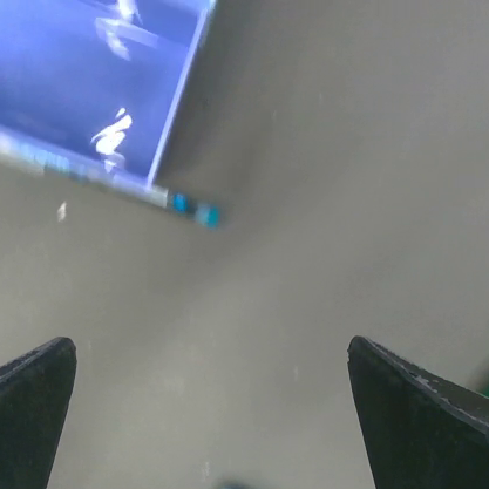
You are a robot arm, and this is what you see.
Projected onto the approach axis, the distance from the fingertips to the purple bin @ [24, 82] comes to 15.4 centimetres.
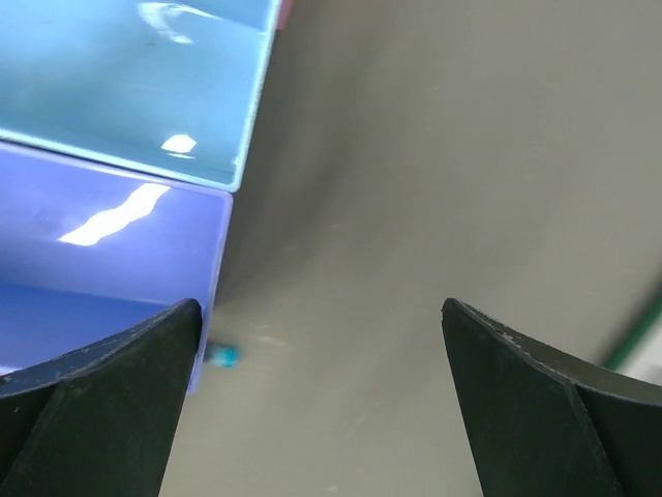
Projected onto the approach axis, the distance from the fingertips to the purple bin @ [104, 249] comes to 3.9 centimetres.
